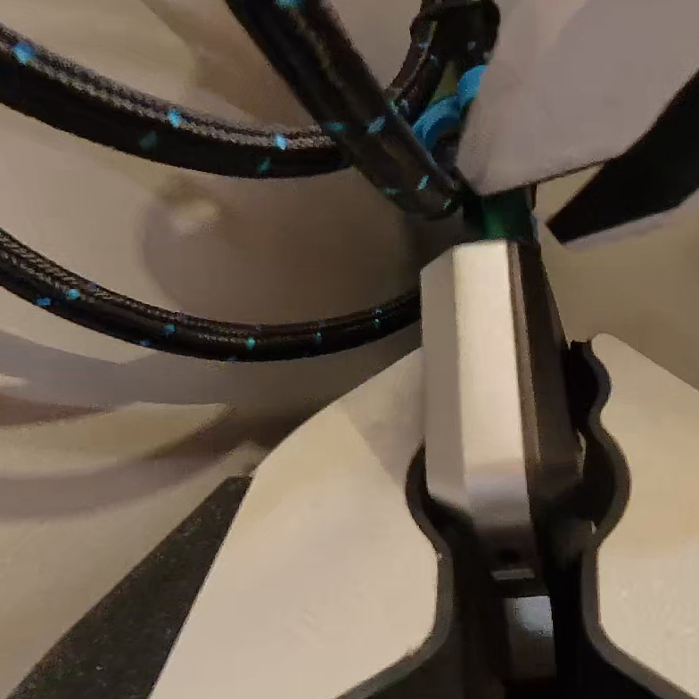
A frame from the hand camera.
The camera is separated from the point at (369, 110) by 76 millimeters.
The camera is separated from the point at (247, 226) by 162 millimeters.
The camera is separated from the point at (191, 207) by 156 millimeters.
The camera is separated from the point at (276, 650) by 73 millimeters.
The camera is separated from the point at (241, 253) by 158 millimeters.
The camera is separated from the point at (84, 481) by 127 millimeters.
